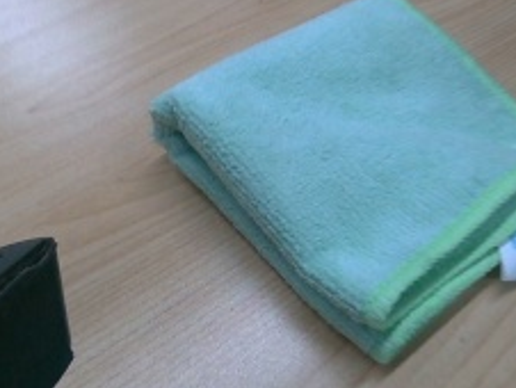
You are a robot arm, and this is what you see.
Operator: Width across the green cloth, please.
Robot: Just about 4.5 inches.
